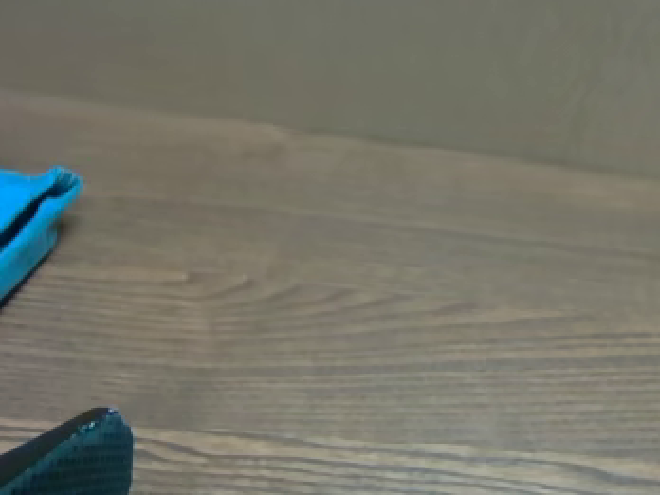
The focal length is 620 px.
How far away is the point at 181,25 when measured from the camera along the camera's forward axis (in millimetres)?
576

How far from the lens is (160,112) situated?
613 millimetres

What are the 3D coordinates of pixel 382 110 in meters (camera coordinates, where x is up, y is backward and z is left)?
(0.134, -0.601, -0.052)

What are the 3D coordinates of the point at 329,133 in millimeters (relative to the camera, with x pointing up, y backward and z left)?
(113, -614, -1)

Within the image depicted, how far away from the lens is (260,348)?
353 millimetres

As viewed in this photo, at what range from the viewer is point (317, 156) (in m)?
0.568

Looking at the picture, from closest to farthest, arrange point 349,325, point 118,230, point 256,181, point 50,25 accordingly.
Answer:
1. point 349,325
2. point 118,230
3. point 256,181
4. point 50,25

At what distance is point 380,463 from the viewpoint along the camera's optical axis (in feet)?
0.960

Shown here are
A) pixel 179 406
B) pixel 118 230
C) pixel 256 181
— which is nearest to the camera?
pixel 179 406

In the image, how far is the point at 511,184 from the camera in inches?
22.09

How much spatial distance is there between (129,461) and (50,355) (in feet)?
0.842

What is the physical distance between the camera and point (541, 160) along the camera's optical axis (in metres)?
0.614

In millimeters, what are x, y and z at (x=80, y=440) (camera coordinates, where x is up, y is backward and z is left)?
(-26, -90, 33)

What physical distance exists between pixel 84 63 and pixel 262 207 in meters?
0.254

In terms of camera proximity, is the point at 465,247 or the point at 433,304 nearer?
the point at 433,304

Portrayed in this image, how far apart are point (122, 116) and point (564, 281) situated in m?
0.419

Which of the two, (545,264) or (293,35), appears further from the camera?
(293,35)

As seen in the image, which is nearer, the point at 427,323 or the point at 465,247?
the point at 427,323

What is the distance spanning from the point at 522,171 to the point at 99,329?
0.408 m

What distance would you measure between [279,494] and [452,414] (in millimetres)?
98

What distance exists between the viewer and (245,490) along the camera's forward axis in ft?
0.913

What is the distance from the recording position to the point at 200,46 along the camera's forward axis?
585 millimetres

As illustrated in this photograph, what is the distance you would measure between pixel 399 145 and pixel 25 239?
35.1 cm
